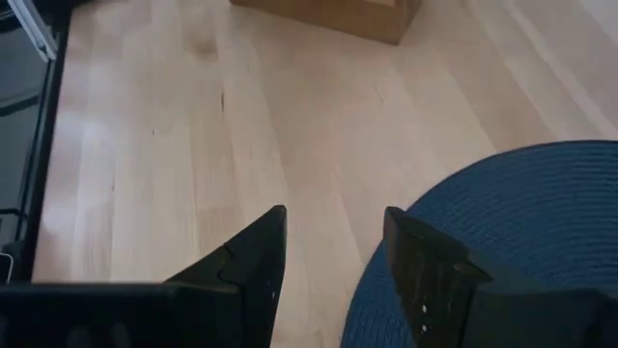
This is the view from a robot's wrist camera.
Not the pixel distance, the real one: how far is the spot at column 92, row 295 from the spot at column 588, row 145? Round it. Reply in plain English. -> distance from the spot at column 92, row 295 to the spot at column 588, row 145 is roughly 13 inches
I'd like to know which is nearer the camera: the spot at column 313, row 233 or the spot at column 242, row 43. Reply in plain English. -> The nearer to the camera, of the spot at column 313, row 233 and the spot at column 242, row 43, is the spot at column 313, row 233.
Could you tell me how far apart the spot at column 242, row 43 and the spot at column 207, row 229 really are? Round it. Reply in plain English. -> The Euclidean distance from the spot at column 242, row 43 to the spot at column 207, row 229 measures 9 inches.
Give the depth of the spot at column 588, row 145 relative to the camera. Round it. Reply in plain English. -> The range from the camera to the spot at column 588, row 145 is 10 inches.
